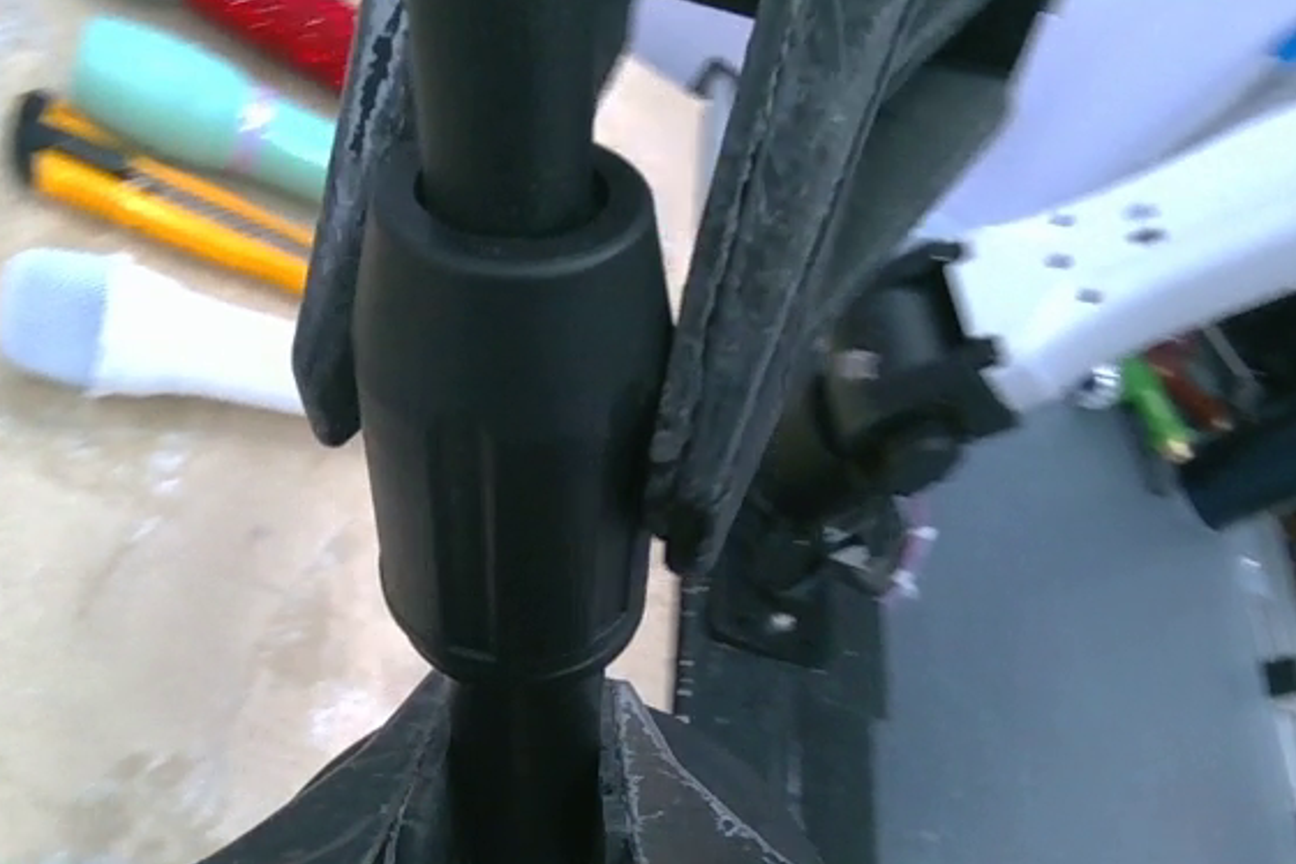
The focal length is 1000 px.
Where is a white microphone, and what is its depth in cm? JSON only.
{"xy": [109, 329], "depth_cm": 32.1}
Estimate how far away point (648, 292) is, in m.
0.075
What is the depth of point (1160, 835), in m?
0.586
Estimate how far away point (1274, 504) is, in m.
0.729
